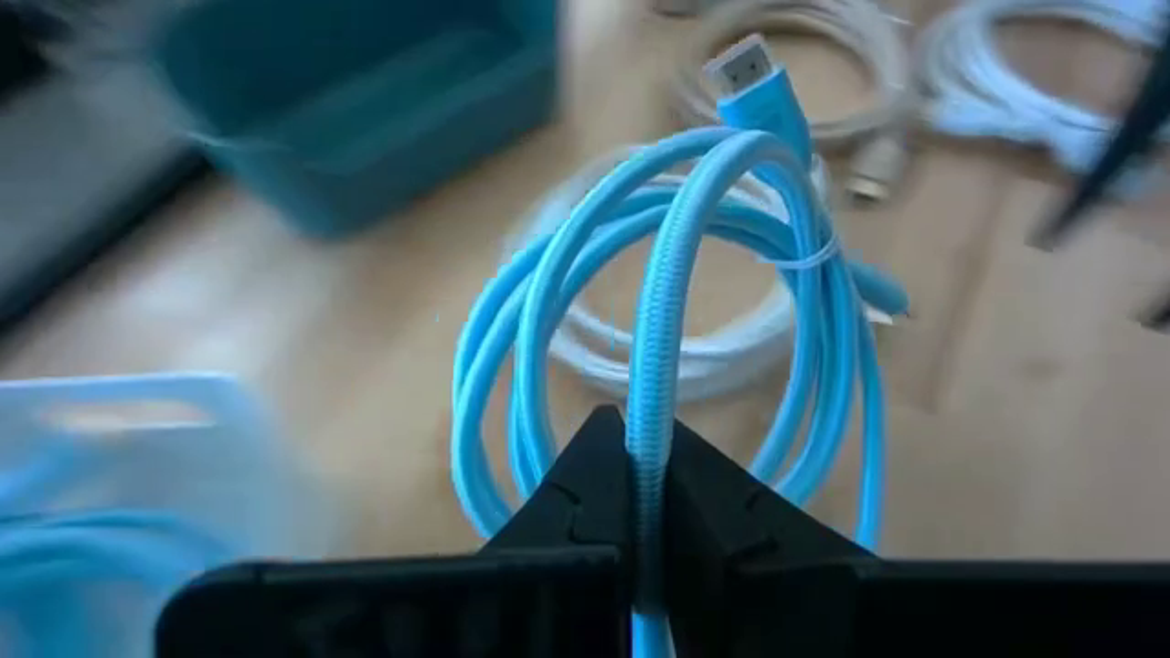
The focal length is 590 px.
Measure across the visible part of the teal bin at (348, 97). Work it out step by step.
Actual size ≈ 17.9 cm
Edges: (185, 118), (547, 118)
Size in the image = 547 - 185 = 362 px
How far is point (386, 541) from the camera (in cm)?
23.4
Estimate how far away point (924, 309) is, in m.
0.268
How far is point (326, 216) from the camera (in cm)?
29.8
